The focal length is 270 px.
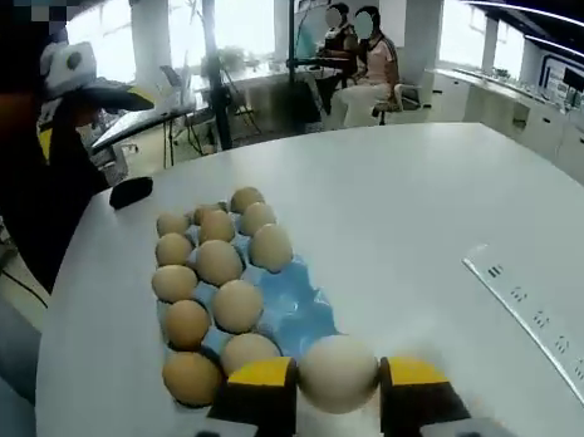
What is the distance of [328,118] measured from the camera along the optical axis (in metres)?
2.037

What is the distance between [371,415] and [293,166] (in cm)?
40.3

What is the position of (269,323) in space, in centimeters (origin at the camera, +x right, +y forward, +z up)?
(-1.9, 18.6, -7.7)

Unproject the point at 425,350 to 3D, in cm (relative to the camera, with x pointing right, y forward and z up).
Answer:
(9.3, 15.6, -9.6)

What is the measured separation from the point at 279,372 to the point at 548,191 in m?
0.613

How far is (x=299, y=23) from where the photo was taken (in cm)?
132.1

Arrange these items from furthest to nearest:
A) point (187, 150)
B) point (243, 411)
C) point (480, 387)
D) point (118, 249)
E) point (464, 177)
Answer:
1. point (187, 150)
2. point (464, 177)
3. point (118, 249)
4. point (480, 387)
5. point (243, 411)

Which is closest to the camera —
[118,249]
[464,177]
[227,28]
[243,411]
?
[243,411]

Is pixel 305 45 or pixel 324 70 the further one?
pixel 324 70

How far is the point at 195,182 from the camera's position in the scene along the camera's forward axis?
0.457 m

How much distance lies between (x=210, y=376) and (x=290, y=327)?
0.072 m

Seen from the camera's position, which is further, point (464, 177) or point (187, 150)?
point (187, 150)

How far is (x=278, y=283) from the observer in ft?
0.760

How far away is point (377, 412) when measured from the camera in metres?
0.128

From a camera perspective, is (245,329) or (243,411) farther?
(245,329)

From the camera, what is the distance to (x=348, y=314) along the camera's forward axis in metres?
0.224

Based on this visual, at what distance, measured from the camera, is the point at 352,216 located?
337 mm

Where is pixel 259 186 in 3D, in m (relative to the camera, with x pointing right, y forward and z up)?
(-0.052, 0.418, 0.051)

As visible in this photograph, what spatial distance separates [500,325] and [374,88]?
1925mm

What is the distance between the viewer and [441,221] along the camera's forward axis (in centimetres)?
31.3

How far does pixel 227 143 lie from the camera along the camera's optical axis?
74.0 centimetres

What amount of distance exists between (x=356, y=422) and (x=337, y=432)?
0.54 inches

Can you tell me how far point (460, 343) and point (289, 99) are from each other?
2.073 metres
